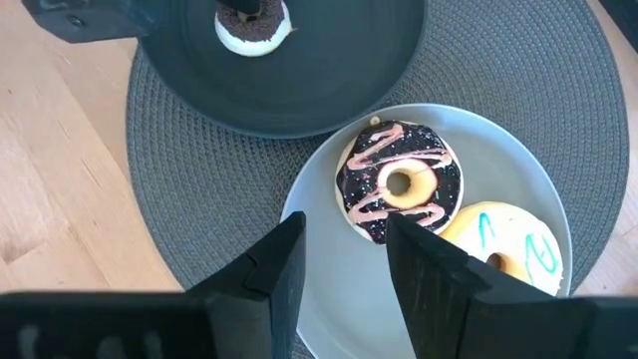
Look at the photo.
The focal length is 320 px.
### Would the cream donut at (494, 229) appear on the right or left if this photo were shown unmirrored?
right

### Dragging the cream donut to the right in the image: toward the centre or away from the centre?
away from the centre

